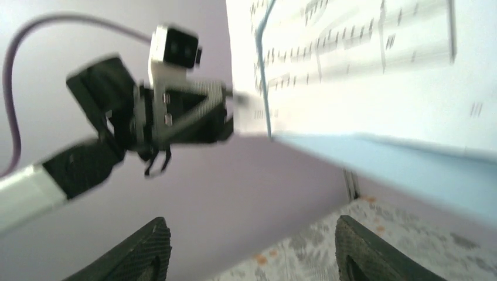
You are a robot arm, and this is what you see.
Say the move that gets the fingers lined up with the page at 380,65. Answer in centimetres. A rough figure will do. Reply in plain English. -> Adjust 7 centimetres to the right and 5 centimetres up.
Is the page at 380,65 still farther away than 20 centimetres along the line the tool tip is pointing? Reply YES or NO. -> NO
